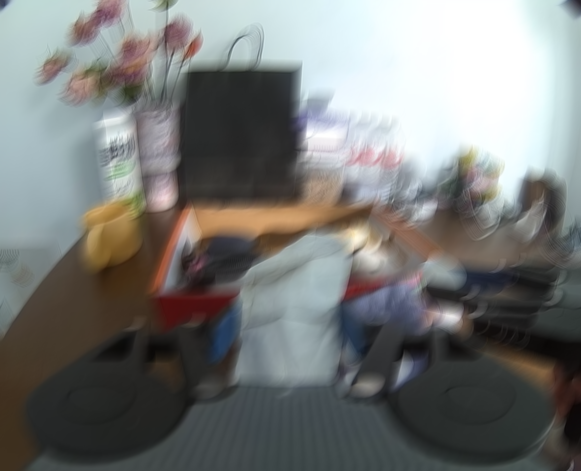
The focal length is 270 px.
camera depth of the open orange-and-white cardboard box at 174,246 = 31.2 centimetres
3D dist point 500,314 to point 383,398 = 11.9 centimetres
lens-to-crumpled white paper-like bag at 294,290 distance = 14.9 centimetres
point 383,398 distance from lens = 5.5 centimetres
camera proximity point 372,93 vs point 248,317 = Point 248,317
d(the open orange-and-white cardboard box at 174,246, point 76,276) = 21.2 centimetres
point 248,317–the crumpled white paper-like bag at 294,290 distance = 3.0 centimetres
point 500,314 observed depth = 11.8 centimetres
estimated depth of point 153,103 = 53.4 centimetres
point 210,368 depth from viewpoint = 6.7 centimetres
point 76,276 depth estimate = 33.8 centimetres
